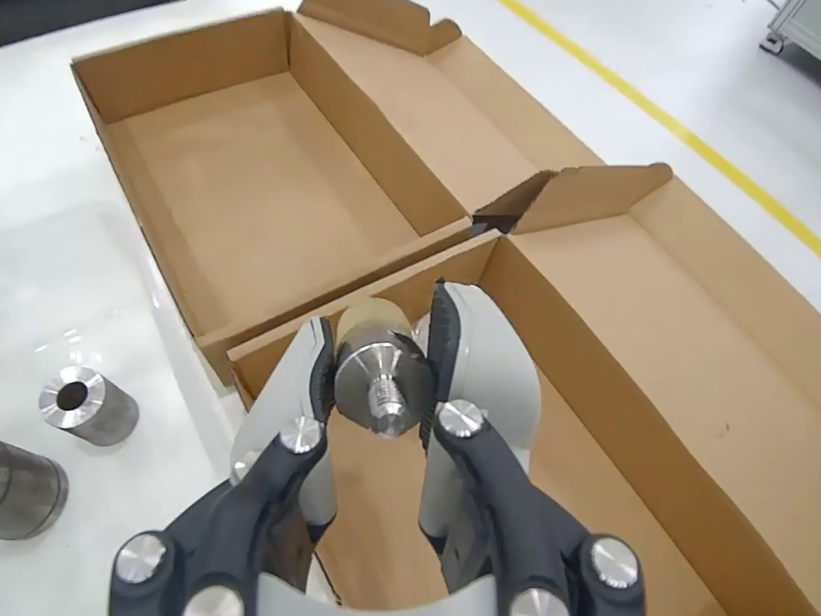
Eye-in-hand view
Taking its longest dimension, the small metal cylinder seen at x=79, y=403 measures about 2.3 inches.
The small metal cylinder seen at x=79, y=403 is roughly 1.5 inches across.
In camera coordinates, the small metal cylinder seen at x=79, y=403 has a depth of 10.3 inches.
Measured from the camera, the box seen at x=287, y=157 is 16.6 inches away.
